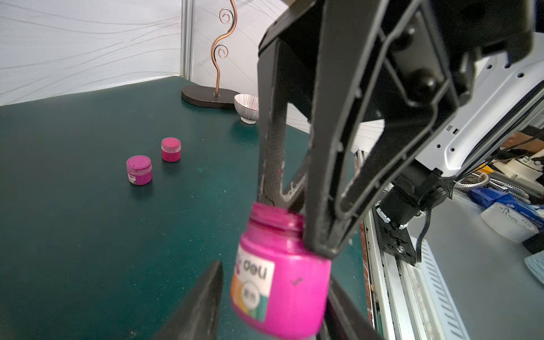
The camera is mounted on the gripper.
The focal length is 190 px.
**Question:** Check the distance from my fingertips to the magenta paint jar at (280, 279). Use inches. Answer in a sentence.
**Answer:** The magenta paint jar at (280, 279) lies roughly 1.5 inches from the fingertips.

**Question:** side-to-side offset of the small round pink paint jar at (138, 163) from fingertips
Use inches. Answer in a sentence.
**Answer:** The sideways correction needed to align the end effector with the small round pink paint jar at (138, 163) is 8.0 inches to the left.

**Question:** Teleop check — nudging the hand 4 inches forward, would it still be short of the small round pink paint jar at (138, 163)? Return a boolean.
**Answer:** True

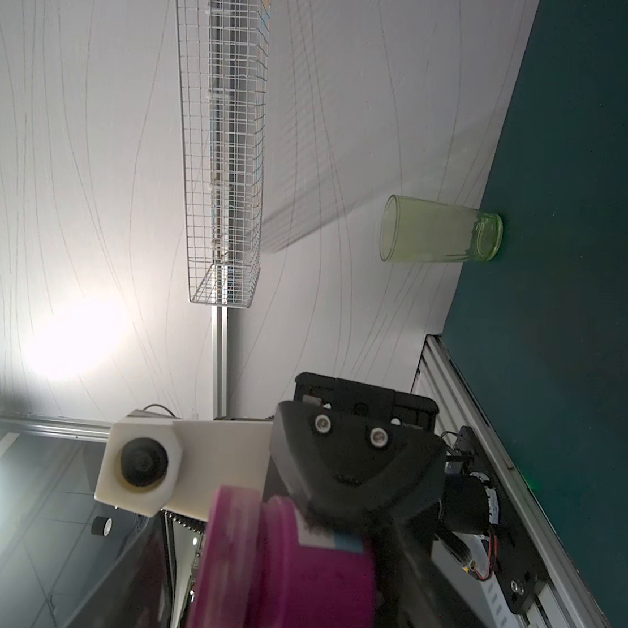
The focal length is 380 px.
**Question:** Check the distance from my fingertips to the pink lid at (228, 555). Use inches. Answer in a sentence.
**Answer:** The pink lid at (228, 555) lies roughly 0.8 inches from the fingertips.

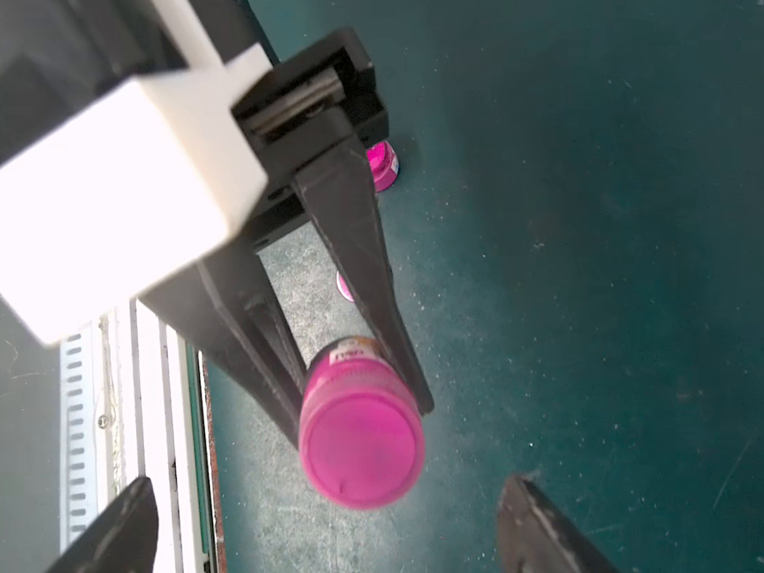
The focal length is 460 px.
**Question:** Check the distance from my fingertips to the pink paint jar at (358, 431). Use inches. Answer in a sentence.
**Answer:** The pink paint jar at (358, 431) lies roughly 0.8 inches from the fingertips.

